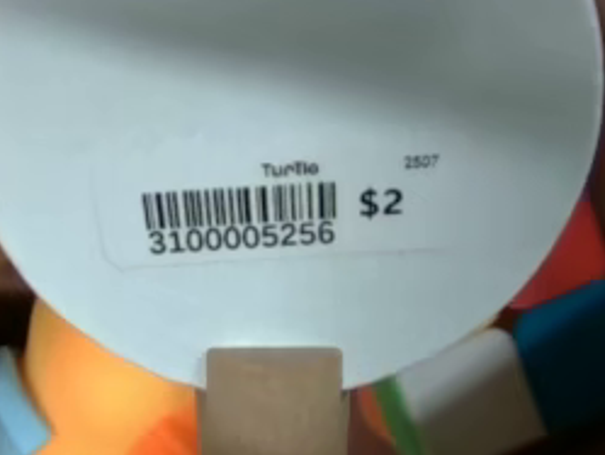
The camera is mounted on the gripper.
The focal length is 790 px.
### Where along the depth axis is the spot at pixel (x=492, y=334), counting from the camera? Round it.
15 cm

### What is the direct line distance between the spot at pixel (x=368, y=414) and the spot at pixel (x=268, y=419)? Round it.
11 cm

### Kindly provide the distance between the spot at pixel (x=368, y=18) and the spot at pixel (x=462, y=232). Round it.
2 cm

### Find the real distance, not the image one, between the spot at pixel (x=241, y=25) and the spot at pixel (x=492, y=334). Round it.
10 cm

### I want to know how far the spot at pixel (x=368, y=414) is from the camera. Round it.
19 cm

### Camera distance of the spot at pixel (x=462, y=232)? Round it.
8 cm

